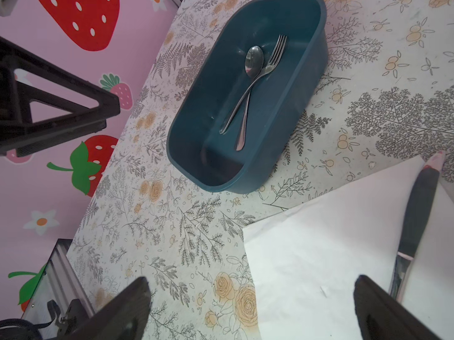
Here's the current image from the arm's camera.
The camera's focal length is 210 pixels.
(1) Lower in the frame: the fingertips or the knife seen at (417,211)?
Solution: In the frame, the fingertips appear lower than the knife seen at (417,211).
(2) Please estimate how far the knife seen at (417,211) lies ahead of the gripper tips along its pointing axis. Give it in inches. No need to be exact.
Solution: Roughly 3 in ahead of the tips.
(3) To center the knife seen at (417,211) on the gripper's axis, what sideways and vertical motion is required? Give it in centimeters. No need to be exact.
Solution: You'd move 14 cm to the right and 2 cm down.
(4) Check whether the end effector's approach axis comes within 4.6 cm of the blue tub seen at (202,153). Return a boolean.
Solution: False
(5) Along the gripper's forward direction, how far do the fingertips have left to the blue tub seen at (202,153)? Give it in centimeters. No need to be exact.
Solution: It's 25 cm.
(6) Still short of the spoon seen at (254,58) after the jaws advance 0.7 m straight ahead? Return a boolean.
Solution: False
